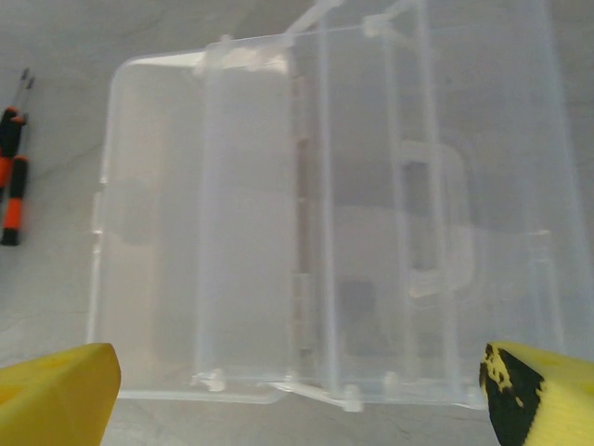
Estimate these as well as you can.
Would you say the tray at (x=195, y=232) is behind the spot at pixel (x=432, y=363), depth-wise, from the camera's view? Write 1 for yes and 0 for no.

1

Not the pixel distance, the real one: how far is the tray at (x=195, y=232) from the spot at pixel (x=432, y=363)? A rough figure will do.

The spot at pixel (x=432, y=363) lies at a distance from the tray at (x=195, y=232) of about 23 centimeters.

For this photo, is the spot at pixel (x=171, y=15) or the spot at pixel (x=550, y=94) closer to the camera?

Of the spot at pixel (x=171, y=15) and the spot at pixel (x=550, y=94), the lower depth value goes to the spot at pixel (x=550, y=94).

The spot at pixel (x=234, y=164) is how far from the spot at pixel (x=469, y=60)? A rough figure will do.

The spot at pixel (x=234, y=164) lies at a distance from the spot at pixel (x=469, y=60) of about 24 centimeters.

How far does the spot at pixel (x=58, y=49) lie from the point of view of this shot? A rough figure will do.

The depth of the spot at pixel (x=58, y=49) is 41 centimeters.

